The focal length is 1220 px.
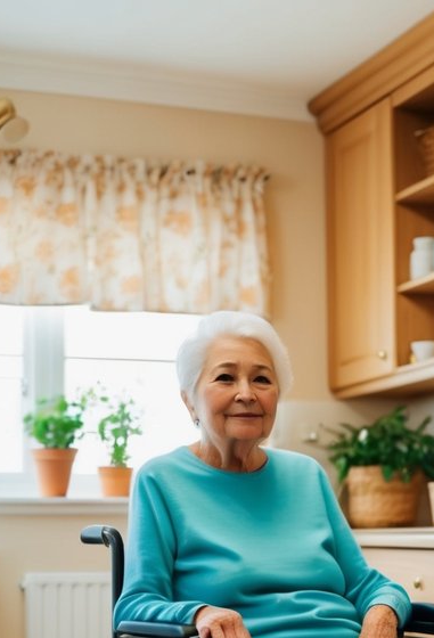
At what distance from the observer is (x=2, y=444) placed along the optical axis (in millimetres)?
4050

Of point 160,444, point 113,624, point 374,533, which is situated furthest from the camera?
point 160,444

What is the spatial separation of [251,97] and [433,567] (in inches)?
77.0

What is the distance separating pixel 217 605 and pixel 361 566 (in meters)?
0.36

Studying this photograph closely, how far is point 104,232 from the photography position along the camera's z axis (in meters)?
4.14

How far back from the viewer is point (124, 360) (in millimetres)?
4237

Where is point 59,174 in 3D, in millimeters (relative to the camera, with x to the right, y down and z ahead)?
(-513, -466, 4130)

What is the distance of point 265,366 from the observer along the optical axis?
8.31 feet

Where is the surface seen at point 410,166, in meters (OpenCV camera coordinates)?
(0.64, -0.50, 4.12)

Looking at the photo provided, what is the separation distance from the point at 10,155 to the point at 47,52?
1.16 ft

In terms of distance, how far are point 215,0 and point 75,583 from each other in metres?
1.80

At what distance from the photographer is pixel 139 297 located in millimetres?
4133

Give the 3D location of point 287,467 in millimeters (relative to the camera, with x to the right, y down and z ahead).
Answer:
(148, 312, 2559)

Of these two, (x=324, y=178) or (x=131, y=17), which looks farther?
(x=324, y=178)

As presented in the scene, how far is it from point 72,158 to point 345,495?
57.3 inches

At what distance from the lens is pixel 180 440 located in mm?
4288

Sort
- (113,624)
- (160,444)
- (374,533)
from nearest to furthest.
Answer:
1. (113,624)
2. (374,533)
3. (160,444)

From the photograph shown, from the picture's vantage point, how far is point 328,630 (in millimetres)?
2290

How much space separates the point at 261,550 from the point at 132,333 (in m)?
1.97

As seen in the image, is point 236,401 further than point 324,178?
No

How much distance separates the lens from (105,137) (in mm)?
4266

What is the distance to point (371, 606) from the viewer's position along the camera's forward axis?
2.31 metres

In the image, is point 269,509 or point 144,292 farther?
point 144,292
